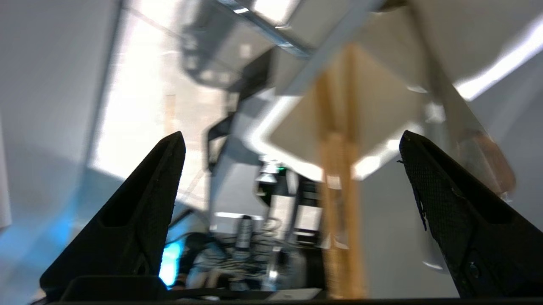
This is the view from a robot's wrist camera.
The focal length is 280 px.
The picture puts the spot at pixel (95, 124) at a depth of 95.0 centimetres.
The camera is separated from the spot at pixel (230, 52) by 74.7 centimetres.
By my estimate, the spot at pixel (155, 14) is 68.5 centimetres from the camera.
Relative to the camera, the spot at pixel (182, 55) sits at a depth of 75.9 centimetres.
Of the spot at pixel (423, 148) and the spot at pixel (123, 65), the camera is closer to the spot at pixel (423, 148).
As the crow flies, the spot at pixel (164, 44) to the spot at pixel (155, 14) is 7.7 centimetres.
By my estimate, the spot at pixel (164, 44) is 74.0 centimetres from the camera.
